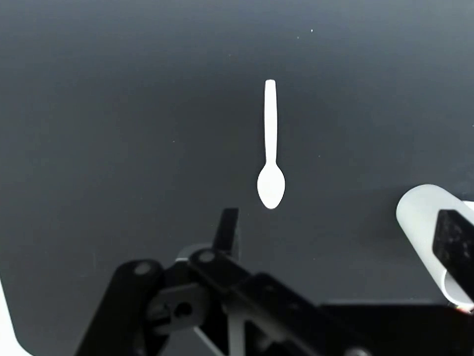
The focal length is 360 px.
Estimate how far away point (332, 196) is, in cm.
44.2
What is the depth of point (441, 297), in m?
0.521
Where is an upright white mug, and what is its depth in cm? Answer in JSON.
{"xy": [420, 224], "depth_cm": 38.7}
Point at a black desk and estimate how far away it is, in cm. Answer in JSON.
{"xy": [102, 149], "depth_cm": 39.6}
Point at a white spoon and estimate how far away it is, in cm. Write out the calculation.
Position in the image: (270, 144)
Opposite edges: (271, 79), (271, 209)
Size in pixels = 209 - 79 = 130 px
Actual size ~ 15.3 cm
Distance = focal length * actual size / size in pixels = 360 * 15.3 / 130 = 42.4 cm
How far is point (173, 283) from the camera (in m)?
0.112
